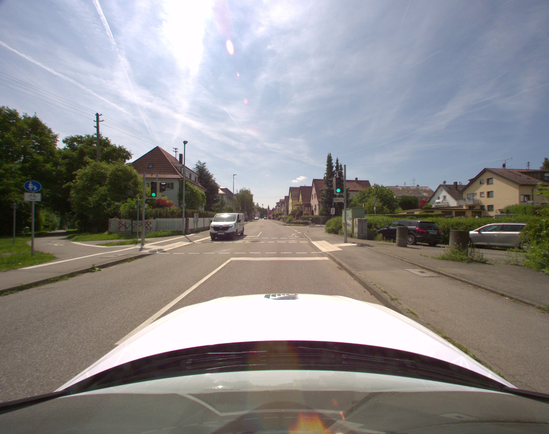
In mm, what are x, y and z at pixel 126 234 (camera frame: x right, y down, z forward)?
(-12814, 1558, 17304)

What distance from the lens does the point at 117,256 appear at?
8.20 meters

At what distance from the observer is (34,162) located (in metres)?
24.4

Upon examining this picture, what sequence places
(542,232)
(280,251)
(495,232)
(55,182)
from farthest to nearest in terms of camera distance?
(55,182)
(495,232)
(280,251)
(542,232)

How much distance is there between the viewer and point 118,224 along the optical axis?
17.3 meters

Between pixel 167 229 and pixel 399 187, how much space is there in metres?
76.8

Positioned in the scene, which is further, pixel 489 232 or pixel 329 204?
pixel 329 204

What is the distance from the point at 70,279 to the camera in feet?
18.2

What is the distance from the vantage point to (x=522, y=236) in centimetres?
636

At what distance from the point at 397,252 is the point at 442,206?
176ft

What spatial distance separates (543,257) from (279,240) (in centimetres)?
1143

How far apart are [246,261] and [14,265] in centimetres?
738

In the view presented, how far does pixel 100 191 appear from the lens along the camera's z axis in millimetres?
20894

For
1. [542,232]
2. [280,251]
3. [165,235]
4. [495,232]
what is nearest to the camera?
[542,232]

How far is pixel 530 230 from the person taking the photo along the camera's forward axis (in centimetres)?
612

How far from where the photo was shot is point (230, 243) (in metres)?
13.2

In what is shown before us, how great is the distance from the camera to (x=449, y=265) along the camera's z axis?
5654 millimetres

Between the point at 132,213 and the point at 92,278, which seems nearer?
the point at 92,278

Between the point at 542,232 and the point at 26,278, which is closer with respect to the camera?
the point at 26,278

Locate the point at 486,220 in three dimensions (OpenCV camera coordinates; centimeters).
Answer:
(1363, 27, 1343)

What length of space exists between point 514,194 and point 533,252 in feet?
159

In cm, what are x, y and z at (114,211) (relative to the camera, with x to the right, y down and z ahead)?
(-1602, -41, 2010)

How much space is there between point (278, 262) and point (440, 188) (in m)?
68.2
